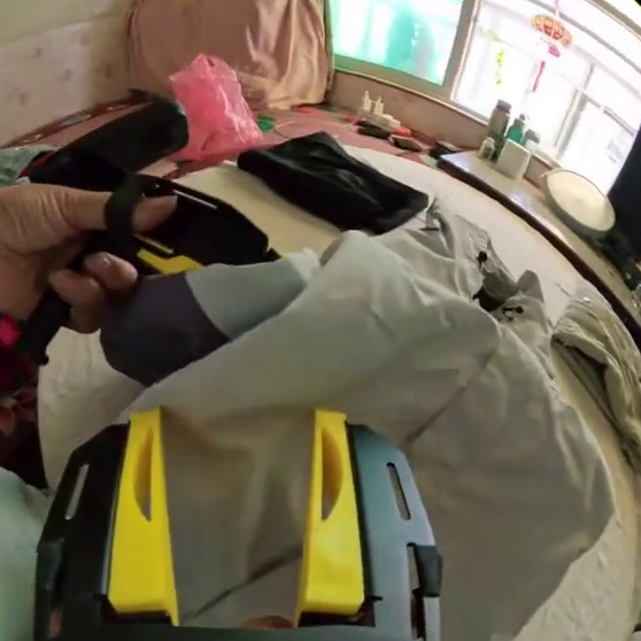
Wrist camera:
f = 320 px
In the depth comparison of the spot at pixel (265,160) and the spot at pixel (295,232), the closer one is the spot at pixel (295,232).
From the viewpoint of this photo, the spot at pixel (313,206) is 62.1 centimeters away.
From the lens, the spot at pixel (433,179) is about 98.9 centimeters away.
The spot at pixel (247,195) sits 63.7 centimeters from the camera.
